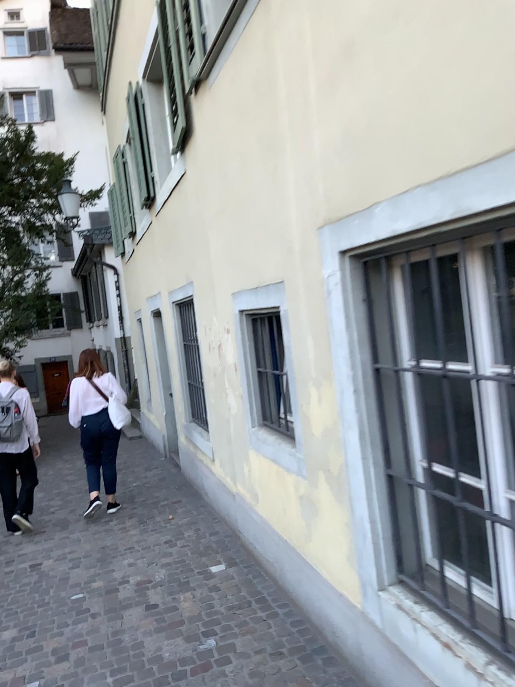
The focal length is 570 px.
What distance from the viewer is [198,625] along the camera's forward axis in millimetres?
3141

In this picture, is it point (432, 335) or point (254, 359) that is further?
point (254, 359)

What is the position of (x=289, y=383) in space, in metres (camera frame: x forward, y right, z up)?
(2.98, 0.17, -0.25)

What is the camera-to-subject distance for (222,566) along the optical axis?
393cm

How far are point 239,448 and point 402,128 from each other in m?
2.91

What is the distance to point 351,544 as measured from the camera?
7.96 ft

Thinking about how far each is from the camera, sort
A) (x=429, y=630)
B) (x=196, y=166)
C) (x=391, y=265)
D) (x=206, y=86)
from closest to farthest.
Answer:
(x=429, y=630), (x=391, y=265), (x=206, y=86), (x=196, y=166)

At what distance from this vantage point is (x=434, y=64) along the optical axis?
153cm

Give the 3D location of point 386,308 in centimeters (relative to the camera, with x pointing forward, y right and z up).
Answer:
(224, 51, 11)

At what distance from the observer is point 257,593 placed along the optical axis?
344cm

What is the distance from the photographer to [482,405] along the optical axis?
1782 mm

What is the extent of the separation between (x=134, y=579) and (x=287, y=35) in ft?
11.2

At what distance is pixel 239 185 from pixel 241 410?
1558 millimetres

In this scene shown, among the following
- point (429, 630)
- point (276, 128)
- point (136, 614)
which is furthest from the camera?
point (136, 614)

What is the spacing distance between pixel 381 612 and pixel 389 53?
2015mm

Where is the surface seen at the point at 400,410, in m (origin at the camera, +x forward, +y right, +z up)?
(2.23, 0.56, -0.29)

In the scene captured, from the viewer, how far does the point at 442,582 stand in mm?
2104

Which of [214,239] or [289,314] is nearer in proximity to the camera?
[289,314]

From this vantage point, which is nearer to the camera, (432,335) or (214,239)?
(432,335)

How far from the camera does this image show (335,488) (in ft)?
8.32

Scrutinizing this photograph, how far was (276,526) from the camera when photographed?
11.5 ft

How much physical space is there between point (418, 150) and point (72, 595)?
11.6 ft

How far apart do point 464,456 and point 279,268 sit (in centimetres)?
133
